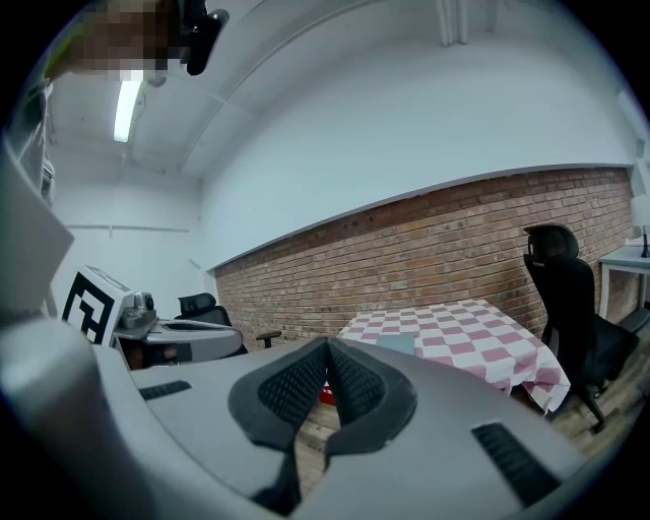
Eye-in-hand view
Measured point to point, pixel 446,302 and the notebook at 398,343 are 0.511 metres apart.
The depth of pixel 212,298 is 1.189 metres.
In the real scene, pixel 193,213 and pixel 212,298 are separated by 1.937 metres, point to point.
